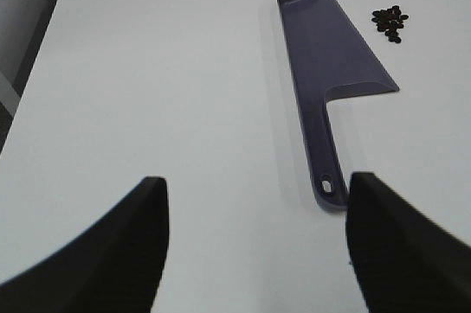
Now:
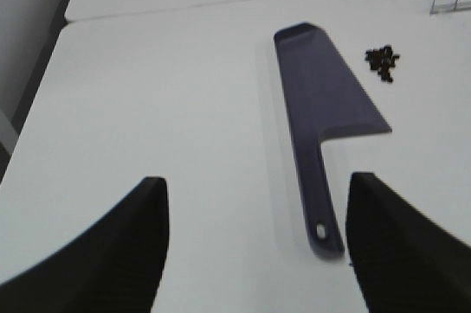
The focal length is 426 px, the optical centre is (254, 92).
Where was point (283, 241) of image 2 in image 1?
[288, 198]
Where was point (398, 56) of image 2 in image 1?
[406, 16]
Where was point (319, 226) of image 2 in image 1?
[324, 181]
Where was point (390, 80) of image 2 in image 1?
[398, 41]
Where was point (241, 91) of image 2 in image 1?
[244, 52]
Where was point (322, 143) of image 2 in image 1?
[328, 103]
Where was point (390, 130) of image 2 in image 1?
[397, 90]
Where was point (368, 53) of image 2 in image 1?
[375, 13]
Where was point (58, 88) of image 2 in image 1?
[58, 50]
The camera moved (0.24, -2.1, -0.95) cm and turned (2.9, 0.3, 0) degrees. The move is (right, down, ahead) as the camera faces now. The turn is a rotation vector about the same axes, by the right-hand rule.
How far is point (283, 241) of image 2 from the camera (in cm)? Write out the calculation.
Same point in image 1: (288, 198)
Lens distortion: small
Corrected for the turn = (288, 198) rotated by (-2.9, -0.3, 0) degrees = (286, 221)
Shift in y = 221 - 241 = -20 px
Pixels from centre = 221 - 92 = 129 px
Depth = (focal length * move down - pixels from centre * move ahead) / shift = (426 * (-2.1) - 129 * (-0.95)) / (-20) = (-894.6 - (-122.55)) / (-20) = -772.05 / (-20) = 38.6 cm
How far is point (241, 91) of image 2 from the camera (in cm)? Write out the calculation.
Same point in image 1: (244, 52)
Lens distortion: small
Corrected for the turn = (244, 52) rotated by (-2.9, -0.3, 0) degrees = (242, 74)
Shift in y = 74 - 91 = -17 px
Pixels from centre = 74 - 92 = -18 px
Depth = (focal length * move down - pixels from centre * move ahead) / shift = (426 * (-2.1) - (-18) * (-0.95)) / (-17) = (-894.6 - 17.1) / (-17) = -911.7 / (-17) = 53.6 cm
